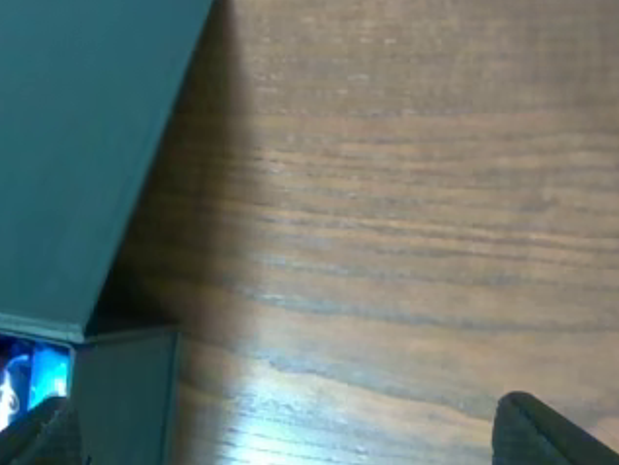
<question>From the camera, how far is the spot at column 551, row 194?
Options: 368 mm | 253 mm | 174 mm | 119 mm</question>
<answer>253 mm</answer>
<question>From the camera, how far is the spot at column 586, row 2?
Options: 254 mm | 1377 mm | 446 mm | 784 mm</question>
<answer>254 mm</answer>
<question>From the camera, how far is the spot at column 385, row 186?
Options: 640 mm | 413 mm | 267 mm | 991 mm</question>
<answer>267 mm</answer>
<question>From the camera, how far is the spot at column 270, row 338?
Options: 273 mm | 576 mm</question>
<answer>273 mm</answer>
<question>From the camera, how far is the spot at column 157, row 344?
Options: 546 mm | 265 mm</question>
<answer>265 mm</answer>
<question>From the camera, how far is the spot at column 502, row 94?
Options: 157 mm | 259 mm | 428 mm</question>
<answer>259 mm</answer>
